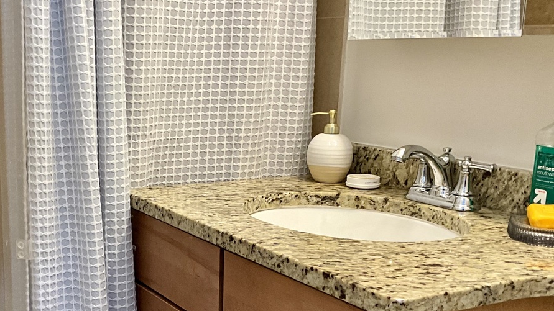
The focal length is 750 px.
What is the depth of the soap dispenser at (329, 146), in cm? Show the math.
Edge pixels: (331, 109), (331, 182)
Physical size ~ 16.2 cm
Apparent size = 182 - 109 = 73 px
Depth = focal length * physical size / apparent size = 750 * 16.2 / 73 = 166.4 cm
